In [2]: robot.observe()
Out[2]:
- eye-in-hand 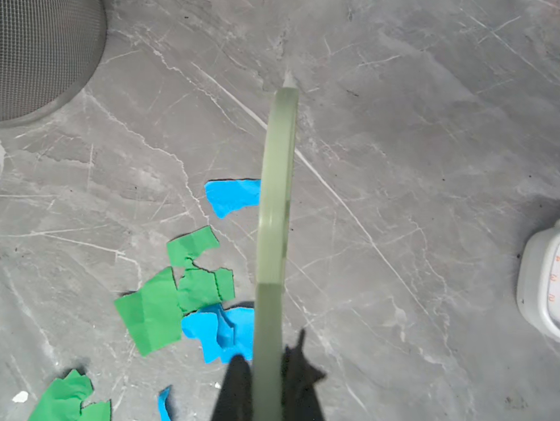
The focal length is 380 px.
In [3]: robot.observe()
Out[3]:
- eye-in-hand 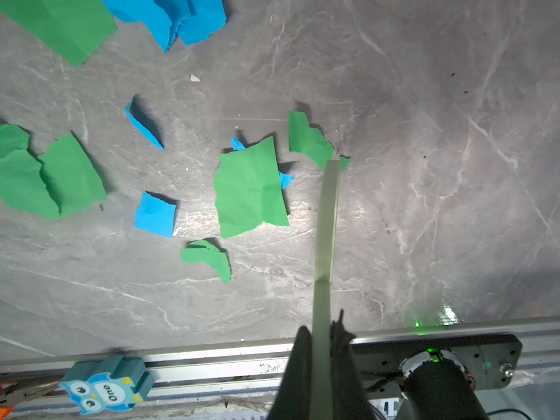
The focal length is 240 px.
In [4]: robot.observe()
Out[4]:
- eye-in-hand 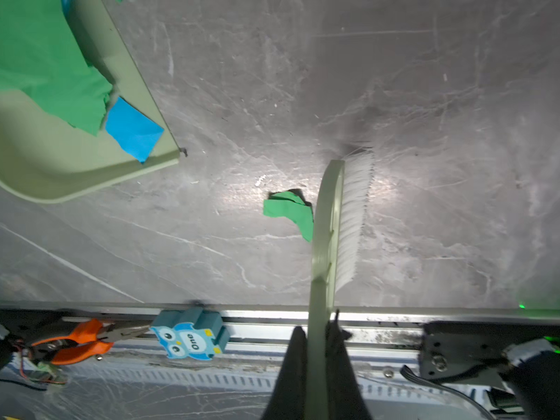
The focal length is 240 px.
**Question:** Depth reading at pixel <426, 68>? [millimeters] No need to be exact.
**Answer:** about 126mm

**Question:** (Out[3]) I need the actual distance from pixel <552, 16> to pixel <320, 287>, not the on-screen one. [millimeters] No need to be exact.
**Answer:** about 225mm

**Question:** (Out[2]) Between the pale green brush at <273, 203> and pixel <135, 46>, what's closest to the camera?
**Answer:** the pale green brush at <273, 203>

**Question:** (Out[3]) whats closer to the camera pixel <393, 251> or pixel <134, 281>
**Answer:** pixel <393, 251>

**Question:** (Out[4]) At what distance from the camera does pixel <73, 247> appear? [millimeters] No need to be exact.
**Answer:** about 262mm

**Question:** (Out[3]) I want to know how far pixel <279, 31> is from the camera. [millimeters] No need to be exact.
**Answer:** about 152mm

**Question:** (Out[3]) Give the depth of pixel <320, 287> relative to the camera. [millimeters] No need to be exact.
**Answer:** about 111mm

